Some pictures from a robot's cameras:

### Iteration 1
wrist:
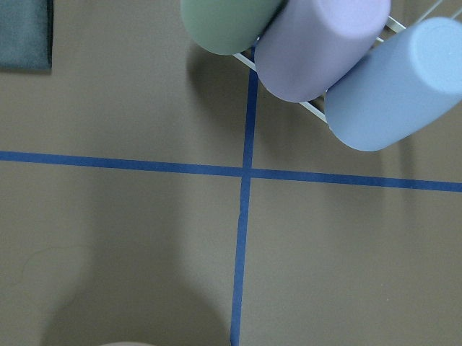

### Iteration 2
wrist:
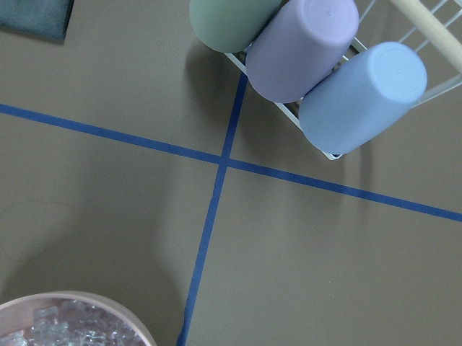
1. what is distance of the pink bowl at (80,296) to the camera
28.6 cm.
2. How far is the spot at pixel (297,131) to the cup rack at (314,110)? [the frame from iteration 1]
2.9 cm.
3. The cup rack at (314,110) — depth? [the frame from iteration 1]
35.9 cm.
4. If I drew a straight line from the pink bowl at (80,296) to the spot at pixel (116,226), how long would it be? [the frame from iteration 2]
10.4 cm.
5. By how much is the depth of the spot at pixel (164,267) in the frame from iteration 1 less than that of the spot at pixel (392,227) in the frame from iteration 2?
5.6 cm.
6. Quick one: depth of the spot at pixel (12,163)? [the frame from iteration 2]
37.4 cm.
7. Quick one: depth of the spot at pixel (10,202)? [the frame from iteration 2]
37.1 cm.
